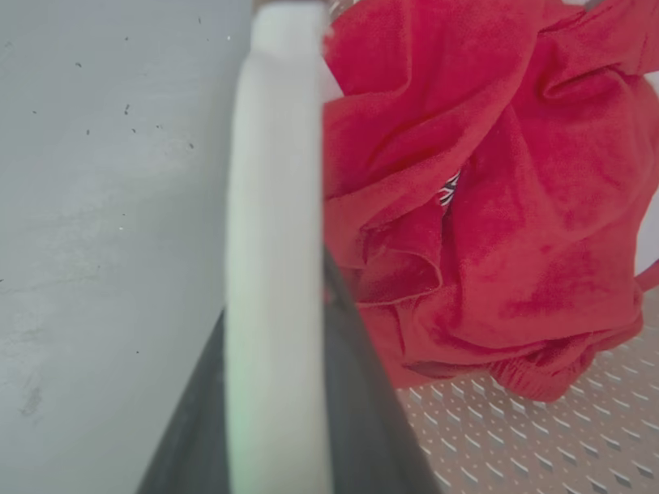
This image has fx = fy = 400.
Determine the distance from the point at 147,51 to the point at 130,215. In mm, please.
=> 98
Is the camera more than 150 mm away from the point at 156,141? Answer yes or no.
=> yes
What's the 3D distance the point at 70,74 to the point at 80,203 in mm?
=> 76
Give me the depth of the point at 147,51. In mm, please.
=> 219
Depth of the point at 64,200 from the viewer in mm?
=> 227
